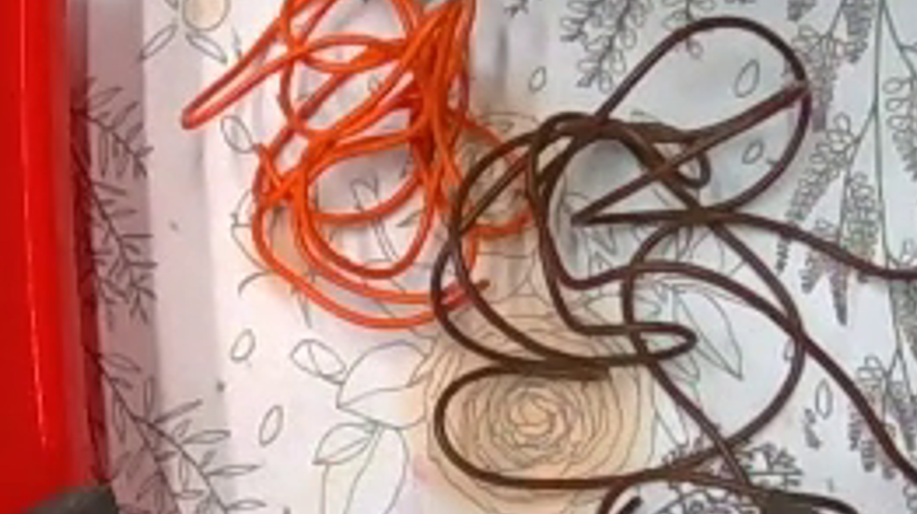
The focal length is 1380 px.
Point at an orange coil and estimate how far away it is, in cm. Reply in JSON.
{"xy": [362, 99], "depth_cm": 25.2}
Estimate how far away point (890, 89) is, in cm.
23.6
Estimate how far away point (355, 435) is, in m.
0.246
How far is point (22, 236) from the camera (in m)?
0.224
